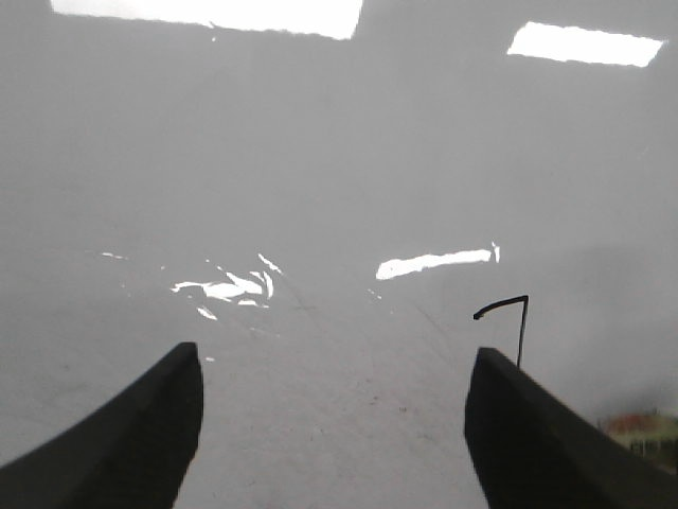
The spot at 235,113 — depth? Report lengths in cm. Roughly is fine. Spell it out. Twenty-four centimetres
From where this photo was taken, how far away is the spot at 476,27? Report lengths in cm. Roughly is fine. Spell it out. Thirty-one centimetres
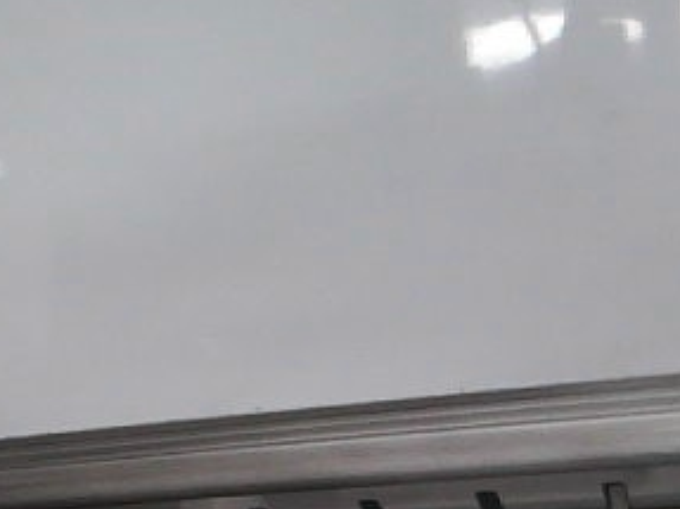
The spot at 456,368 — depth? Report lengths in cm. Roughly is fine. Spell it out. Twenty-six centimetres
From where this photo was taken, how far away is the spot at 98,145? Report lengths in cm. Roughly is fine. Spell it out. Twenty-seven centimetres
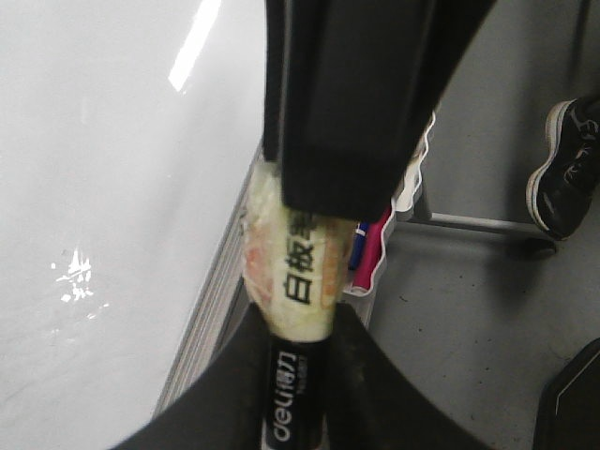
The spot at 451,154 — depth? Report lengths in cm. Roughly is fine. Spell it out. One hundred twenty-five centimetres
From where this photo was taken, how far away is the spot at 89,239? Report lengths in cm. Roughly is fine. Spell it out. Twenty-two centimetres
